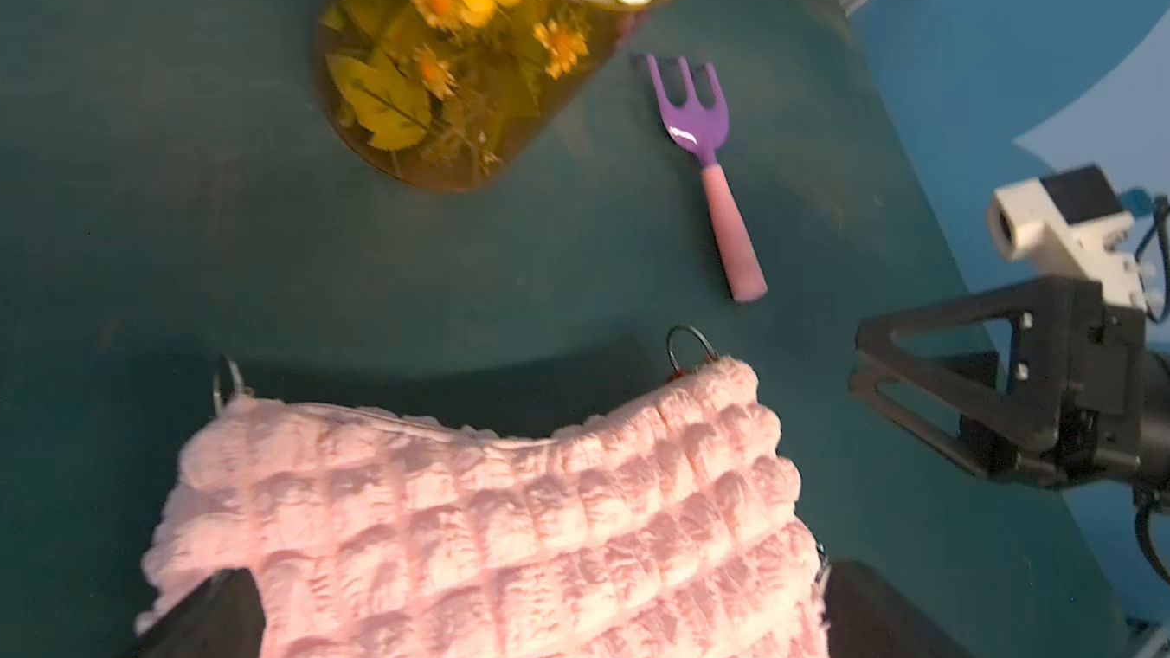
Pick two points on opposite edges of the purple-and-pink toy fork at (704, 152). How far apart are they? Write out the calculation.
Real size ≈ 19.1 cm
Edges: (680, 58), (742, 301)
Apparent size = √((742 - 680)² + (301 - 58)²) = 251 px
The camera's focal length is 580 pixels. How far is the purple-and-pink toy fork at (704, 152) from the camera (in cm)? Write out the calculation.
Distance from the camera = focal length · real size / apparent size = 580 · 19.1 / 251 = 44.1 cm
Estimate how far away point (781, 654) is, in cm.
23.3
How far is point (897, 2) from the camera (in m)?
0.702
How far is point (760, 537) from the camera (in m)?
0.257
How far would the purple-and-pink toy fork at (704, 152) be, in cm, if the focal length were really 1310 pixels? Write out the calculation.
Distance from the camera = focal length · real size / apparent size = 1310 · 19.1 / 251 = 99.7 cm
